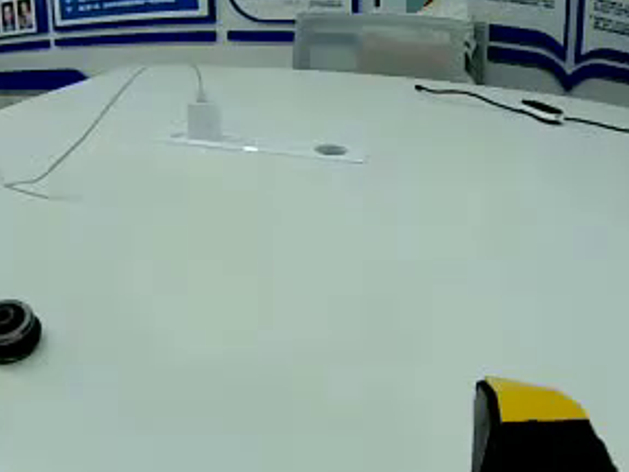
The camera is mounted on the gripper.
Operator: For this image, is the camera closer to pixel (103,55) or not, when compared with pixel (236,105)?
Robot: no
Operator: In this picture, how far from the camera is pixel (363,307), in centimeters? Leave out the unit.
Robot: 30.0
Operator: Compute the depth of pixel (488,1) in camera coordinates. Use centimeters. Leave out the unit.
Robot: 187.8
